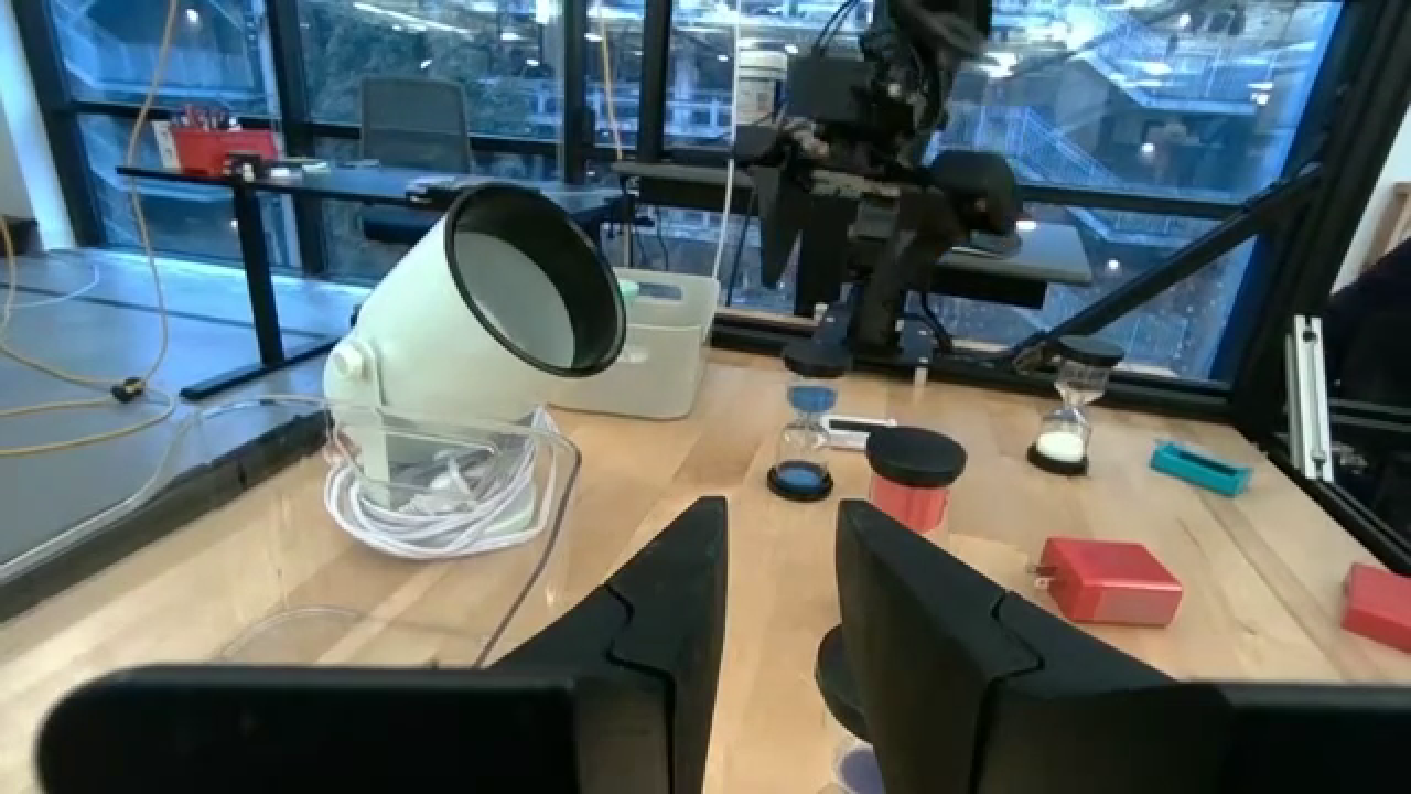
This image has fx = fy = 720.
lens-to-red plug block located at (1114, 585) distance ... 15 inches
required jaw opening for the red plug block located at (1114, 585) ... 2 inches
